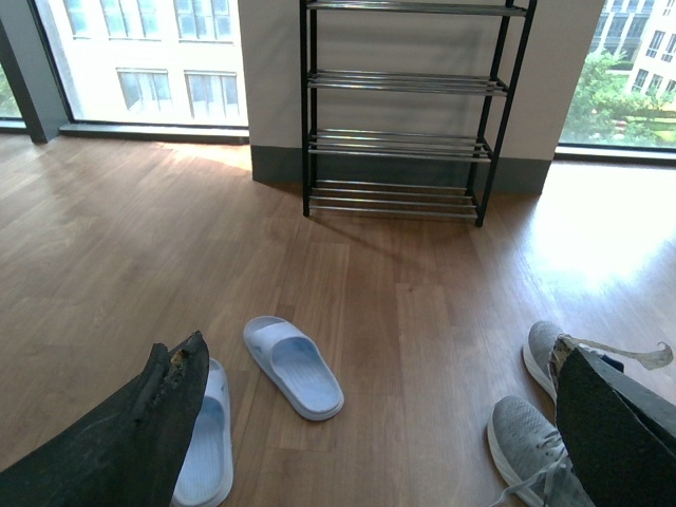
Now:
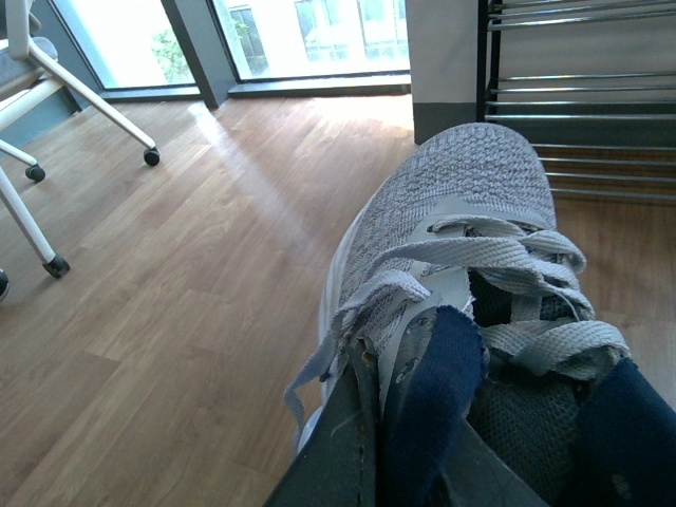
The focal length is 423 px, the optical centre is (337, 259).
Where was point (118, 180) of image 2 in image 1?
out of view
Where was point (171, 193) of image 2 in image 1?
out of view
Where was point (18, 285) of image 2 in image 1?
out of view
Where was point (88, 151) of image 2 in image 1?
out of view
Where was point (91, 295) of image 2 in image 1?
out of view
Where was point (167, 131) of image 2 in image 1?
out of view
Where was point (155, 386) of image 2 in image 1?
out of view
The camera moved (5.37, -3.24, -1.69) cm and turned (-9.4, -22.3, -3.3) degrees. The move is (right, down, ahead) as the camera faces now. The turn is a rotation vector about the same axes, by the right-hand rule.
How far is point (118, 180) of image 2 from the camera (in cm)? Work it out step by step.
Match in image 1: out of view, so can't triangulate
Depth by eye ≈ 148.0 cm
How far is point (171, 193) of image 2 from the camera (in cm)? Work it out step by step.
Match in image 1: out of view, so can't triangulate
Depth by eye ≈ 132.9 cm
